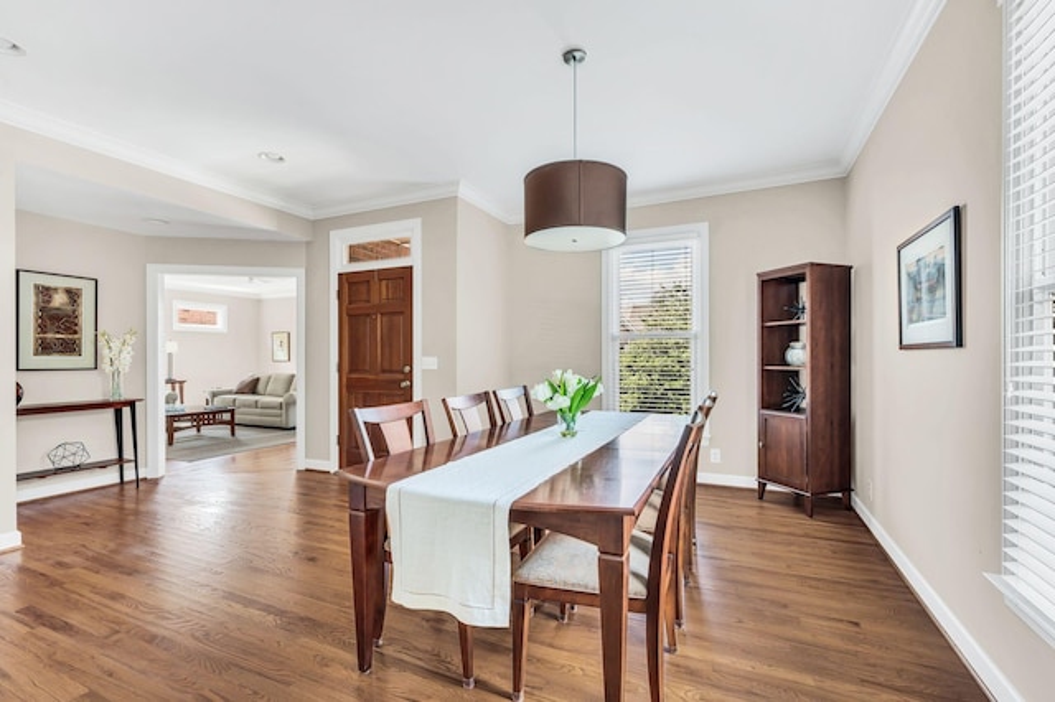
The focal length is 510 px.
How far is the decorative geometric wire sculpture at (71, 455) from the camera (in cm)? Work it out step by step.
Endpoints: (46, 456), (90, 453)
Actual size: about 37.5 cm
Apparent size = sqrt((90 - 46)^2 + (456 - 453)^2) = 44 px
Depth = focal length * actual size / apparent size = 510 * 37.5 / 44 = 434.7 cm
